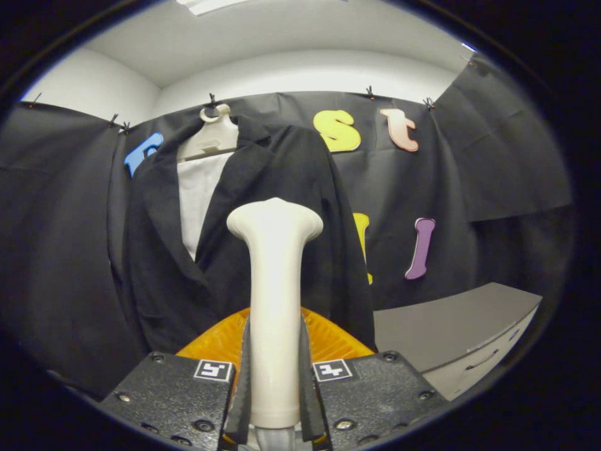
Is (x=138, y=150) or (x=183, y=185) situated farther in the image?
(x=138, y=150)

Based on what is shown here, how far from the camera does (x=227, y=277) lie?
0.261m

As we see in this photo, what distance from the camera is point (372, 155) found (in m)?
0.741

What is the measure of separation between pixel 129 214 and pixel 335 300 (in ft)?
1.330

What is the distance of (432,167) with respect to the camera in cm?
73.2

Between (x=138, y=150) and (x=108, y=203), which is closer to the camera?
(x=108, y=203)

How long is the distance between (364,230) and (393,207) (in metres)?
0.168

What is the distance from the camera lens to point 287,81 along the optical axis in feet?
2.657

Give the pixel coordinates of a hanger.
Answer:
(213, 135)

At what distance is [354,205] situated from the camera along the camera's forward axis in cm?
72.3

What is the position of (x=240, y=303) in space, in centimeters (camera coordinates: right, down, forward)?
(-8.2, 12.6, 25.5)

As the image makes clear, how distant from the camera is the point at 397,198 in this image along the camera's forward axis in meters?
0.732

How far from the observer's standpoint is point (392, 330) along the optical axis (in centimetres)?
35.0

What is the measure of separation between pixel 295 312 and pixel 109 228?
98.4cm

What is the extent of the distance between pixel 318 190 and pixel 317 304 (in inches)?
7.46

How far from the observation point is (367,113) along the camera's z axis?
758 mm

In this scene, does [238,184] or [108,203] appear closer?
[238,184]

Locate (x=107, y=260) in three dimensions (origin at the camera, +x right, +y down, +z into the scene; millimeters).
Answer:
(-834, 178, 554)
